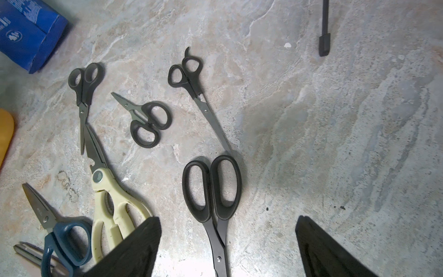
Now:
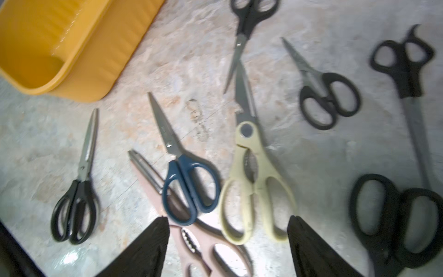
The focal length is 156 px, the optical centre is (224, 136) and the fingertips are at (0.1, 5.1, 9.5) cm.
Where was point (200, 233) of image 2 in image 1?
out of view
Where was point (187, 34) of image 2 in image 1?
[46, 121]
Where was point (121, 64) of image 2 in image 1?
out of view
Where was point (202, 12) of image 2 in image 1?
[54, 99]
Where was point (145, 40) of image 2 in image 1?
[14, 141]
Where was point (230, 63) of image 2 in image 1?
[80, 129]
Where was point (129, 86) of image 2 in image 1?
[8, 186]
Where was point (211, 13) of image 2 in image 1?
[60, 96]
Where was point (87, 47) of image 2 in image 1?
out of view
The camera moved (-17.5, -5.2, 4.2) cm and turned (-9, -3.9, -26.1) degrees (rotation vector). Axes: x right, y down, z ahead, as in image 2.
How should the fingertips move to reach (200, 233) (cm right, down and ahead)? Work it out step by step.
Same point in image 1: out of view, so can't triangulate
Depth ≈ 17.3 cm
Right of the camera ≈ -2.7 cm
Down from the camera ≈ 10.0 cm
Offset = (right, down, depth) − fingertips = (-2.7, 10.0, 17.3) − (0.1, 5.1, 9.5) = (-2.8, 4.9, 7.8) cm
Would the fingertips close on that exact spot? no
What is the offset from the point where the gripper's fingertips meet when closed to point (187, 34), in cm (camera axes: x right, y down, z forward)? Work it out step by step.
Same point in image 1: (46, 121)
Lens distortion: small
Corrected for the turn = (46, 121) rotated by (9, 3.9, 26.1) degrees = (87, 23)
Parallax in x = 87 − 187 = -100 px
Pixels from centre = 87 − 224 = -137 px
Depth = (focal length × move right − pixels from centre × move ahead) ÷ parallax = (156 × (-17.5) − (-137) × 4.2) ÷ (-100) = (-2730 − (-575.4)) ÷ (-100) = -2154.6 ÷ (-100) = 21.5 cm
Right of the camera ≈ -5.3 cm
Down from the camera ≈ -13.1 cm
Offset = (right, down, depth) − fingertips = (-5.3, -13.1, 21.5) − (0.1, 5.1, 9.5) = (-5.4, -18.2, 12.0) cm
Would the fingertips close on that exact spot? no
